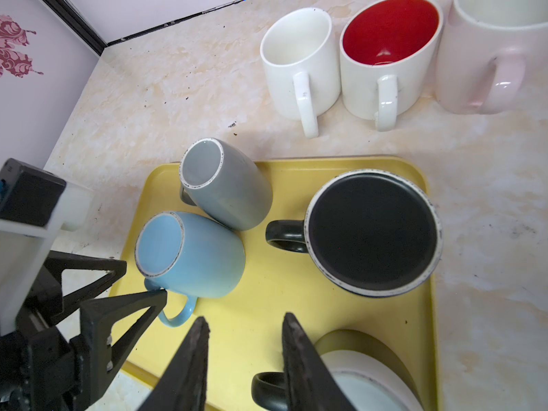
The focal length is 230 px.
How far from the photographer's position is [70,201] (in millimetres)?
138

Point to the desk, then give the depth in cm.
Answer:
(173,92), 44.2 cm

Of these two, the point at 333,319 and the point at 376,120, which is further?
the point at 376,120

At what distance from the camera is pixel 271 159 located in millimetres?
323

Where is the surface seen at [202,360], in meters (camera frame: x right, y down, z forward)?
(-0.026, 0.051, 0.080)

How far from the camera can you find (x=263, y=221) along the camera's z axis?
0.291 meters

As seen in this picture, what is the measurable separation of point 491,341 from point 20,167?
0.345 meters

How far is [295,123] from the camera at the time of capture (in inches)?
13.00

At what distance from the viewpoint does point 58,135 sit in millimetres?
565

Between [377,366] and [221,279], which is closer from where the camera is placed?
[377,366]

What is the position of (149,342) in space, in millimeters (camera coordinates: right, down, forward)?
(-161, 164, 283)

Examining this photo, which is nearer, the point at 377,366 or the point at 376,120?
the point at 377,366

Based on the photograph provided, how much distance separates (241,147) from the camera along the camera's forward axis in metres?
0.344

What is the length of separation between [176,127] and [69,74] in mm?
480

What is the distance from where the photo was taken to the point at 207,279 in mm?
223

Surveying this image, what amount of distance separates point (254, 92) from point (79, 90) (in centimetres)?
60.5

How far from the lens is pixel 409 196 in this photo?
0.532ft

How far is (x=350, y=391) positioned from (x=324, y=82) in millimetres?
268
